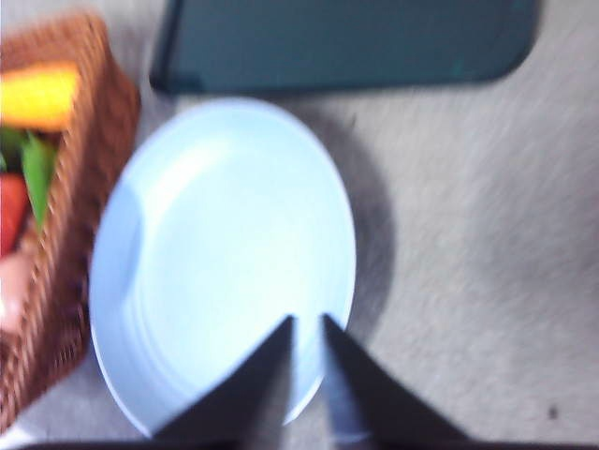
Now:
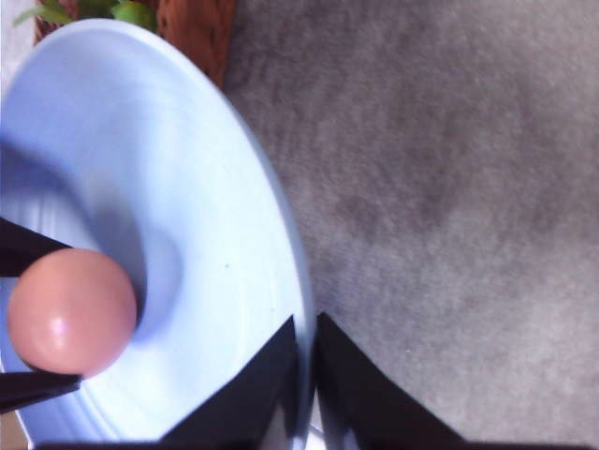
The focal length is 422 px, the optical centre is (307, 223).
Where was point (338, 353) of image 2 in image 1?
on the gripper
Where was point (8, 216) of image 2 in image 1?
out of view
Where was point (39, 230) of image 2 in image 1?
out of view
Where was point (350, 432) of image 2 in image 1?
on the gripper
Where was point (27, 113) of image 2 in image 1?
out of view
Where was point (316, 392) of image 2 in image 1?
on the gripper
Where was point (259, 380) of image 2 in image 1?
on the gripper
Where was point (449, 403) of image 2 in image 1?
out of view
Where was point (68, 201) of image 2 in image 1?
out of view
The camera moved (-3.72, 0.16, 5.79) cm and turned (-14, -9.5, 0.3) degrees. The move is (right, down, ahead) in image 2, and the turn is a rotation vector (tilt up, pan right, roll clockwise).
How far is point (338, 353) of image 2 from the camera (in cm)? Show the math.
Same point in image 1: it moves with the camera, so can't triangulate
Depth ≈ 9.6 cm
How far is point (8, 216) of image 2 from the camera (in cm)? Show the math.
Same point in image 1: out of view, so can't triangulate
Depth ≈ 19.6 cm
